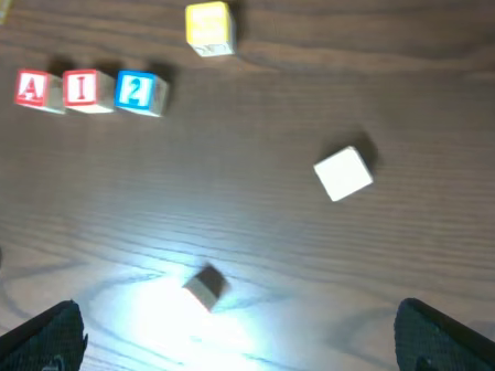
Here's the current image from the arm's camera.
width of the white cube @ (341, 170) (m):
0.03
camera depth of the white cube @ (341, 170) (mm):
257
